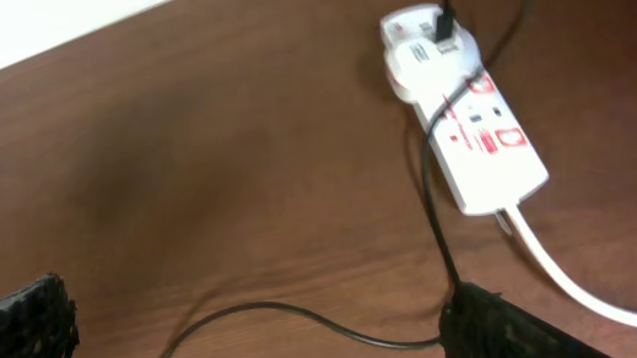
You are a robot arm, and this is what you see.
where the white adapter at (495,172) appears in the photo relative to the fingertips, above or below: above
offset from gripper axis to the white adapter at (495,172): 17.7cm right / 6.8cm down
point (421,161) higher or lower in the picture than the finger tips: higher
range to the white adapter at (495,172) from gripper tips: 27.4cm
